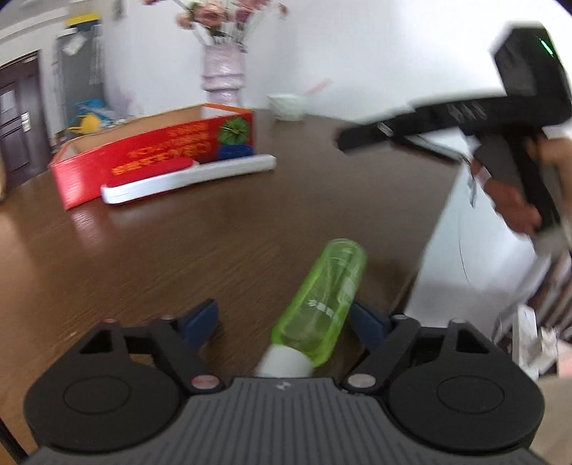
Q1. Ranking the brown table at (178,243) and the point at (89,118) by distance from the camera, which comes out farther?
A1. the point at (89,118)

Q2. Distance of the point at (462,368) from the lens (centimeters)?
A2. 5.5 cm

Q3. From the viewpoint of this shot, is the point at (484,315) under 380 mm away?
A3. no

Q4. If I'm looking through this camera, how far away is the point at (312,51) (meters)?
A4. 0.673 m

